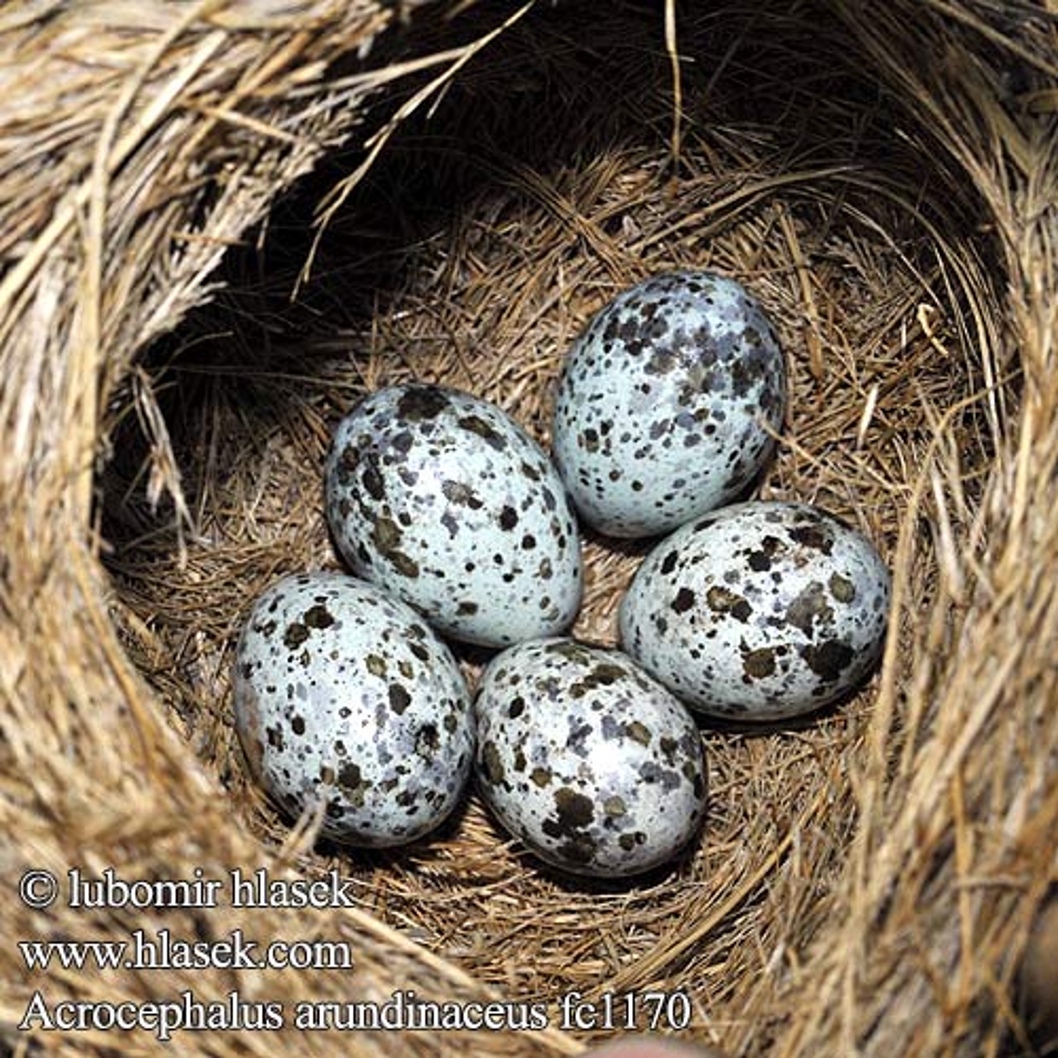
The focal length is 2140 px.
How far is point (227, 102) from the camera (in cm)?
14.3
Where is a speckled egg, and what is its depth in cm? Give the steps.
Location: (758, 610)
Edge pixels: (621, 627), (887, 595)
Size in pixels = √((887 - 621)² + (627 - 595)²) = 268 px
Actual size ≈ 2.1 cm
Depth = focal length · actual size / size in pixels = 2140 · 2.1 / 268 = 16.8 cm
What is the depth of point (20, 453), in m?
0.14
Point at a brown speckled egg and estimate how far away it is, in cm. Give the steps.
Location: (352, 709)
Edge pixels: (274, 585), (426, 832)
Size in pixels = √((426 - 274)² + (832 - 585)²) = 290 px
Actual size ≈ 2.2 cm
Depth = focal length · actual size / size in pixels = 2140 · 2.2 / 290 = 16.2 cm
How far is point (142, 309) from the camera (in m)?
0.15
